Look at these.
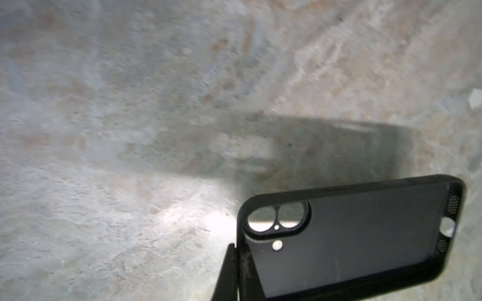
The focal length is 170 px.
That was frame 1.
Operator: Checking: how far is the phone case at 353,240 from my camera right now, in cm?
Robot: 10.8cm
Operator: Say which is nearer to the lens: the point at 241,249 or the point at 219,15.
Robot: The point at 241,249
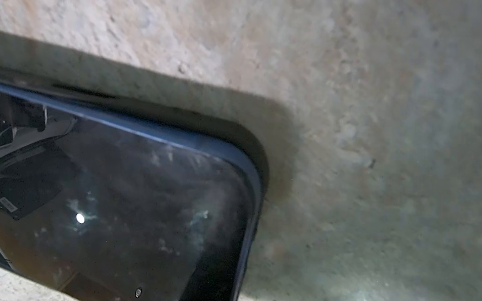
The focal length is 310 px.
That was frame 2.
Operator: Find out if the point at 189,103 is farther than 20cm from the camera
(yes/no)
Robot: No
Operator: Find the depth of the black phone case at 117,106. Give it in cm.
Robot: 7.7cm
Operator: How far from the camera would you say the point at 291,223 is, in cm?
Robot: 9.1cm
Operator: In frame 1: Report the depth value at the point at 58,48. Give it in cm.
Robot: 10.9cm
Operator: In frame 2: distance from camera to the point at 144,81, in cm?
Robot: 8.2cm
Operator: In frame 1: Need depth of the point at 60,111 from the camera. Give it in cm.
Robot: 11.5cm
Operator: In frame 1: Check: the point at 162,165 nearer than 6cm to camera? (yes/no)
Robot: No
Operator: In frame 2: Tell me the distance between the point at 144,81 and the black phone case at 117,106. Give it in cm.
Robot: 1.1cm
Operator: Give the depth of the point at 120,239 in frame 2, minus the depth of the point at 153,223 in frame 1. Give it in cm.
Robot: -4.6cm
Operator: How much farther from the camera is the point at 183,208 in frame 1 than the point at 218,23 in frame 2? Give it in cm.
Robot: 6.2cm
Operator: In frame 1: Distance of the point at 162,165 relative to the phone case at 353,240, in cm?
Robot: 13.9cm
